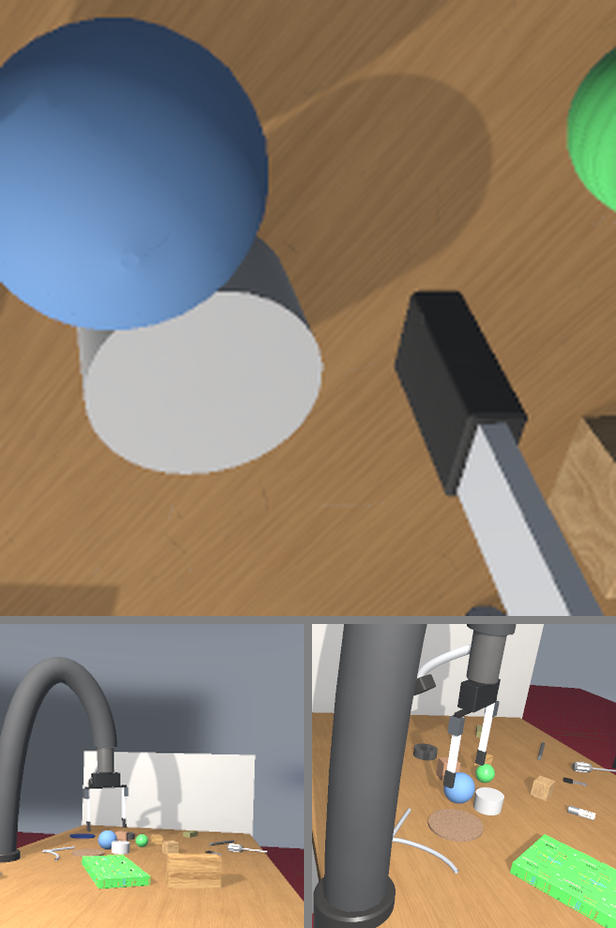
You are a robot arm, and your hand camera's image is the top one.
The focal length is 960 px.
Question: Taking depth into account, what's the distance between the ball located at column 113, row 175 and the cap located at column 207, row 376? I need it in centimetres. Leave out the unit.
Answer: 7.1

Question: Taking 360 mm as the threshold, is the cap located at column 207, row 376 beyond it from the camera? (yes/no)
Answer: No

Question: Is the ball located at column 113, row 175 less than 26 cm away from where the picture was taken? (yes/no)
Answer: Yes

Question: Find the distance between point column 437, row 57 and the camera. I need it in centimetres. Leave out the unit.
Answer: 20.8

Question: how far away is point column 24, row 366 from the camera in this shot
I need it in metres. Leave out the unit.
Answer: 0.228

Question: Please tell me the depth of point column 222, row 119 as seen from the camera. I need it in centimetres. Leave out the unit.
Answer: 15.5

